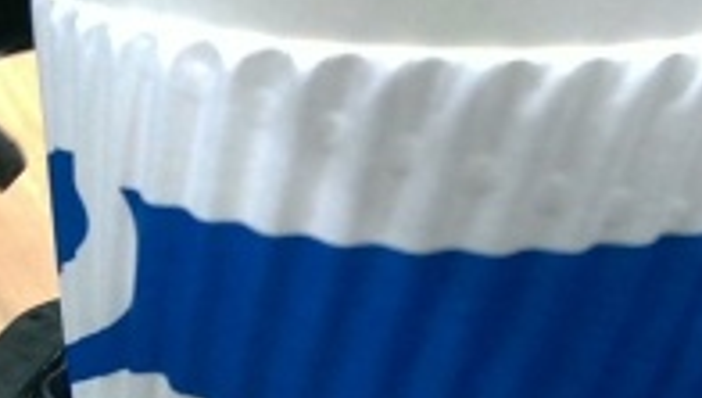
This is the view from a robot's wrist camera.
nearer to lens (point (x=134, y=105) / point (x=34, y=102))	point (x=134, y=105)
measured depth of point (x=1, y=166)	35.1 centimeters
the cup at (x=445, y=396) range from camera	5.1 centimeters
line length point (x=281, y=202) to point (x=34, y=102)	52.4 centimeters
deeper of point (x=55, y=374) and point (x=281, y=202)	point (x=55, y=374)
